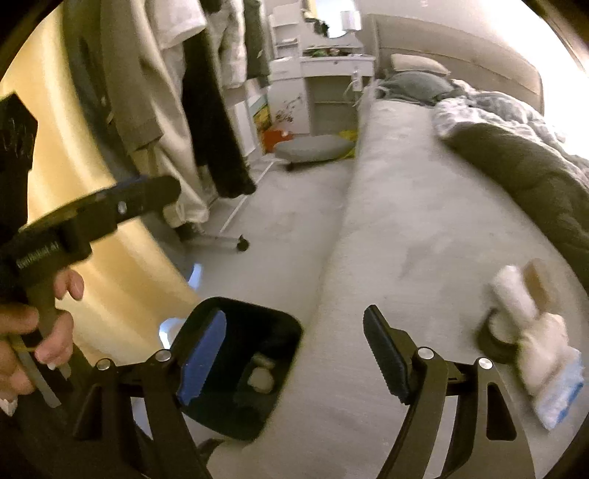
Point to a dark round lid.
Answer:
(497, 339)

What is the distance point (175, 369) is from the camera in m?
0.065

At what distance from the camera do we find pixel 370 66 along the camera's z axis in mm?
1030

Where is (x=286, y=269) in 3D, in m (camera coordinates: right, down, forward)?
(-0.025, 0.074, 0.771)

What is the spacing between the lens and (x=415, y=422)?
4.0 cm

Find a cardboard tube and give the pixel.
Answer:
[536, 280]

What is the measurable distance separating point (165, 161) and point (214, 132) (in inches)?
5.69

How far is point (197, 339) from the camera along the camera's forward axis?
80 millimetres

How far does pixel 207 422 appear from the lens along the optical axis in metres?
0.238

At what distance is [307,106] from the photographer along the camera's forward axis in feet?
4.464

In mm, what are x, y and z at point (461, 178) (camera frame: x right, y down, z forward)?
(285, -118, 294)

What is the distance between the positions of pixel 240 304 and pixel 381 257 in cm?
25.4

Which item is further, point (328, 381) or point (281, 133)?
point (281, 133)

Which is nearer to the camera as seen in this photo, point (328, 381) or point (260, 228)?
point (328, 381)

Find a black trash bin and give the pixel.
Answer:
[236, 369]

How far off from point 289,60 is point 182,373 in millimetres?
1664

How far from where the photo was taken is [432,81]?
727 mm

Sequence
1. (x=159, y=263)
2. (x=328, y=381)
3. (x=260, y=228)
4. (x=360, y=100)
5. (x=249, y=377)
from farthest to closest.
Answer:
(x=360, y=100), (x=260, y=228), (x=159, y=263), (x=249, y=377), (x=328, y=381)

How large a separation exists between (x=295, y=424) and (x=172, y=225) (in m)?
0.616

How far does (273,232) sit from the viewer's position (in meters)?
0.915

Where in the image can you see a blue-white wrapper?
[560,398]
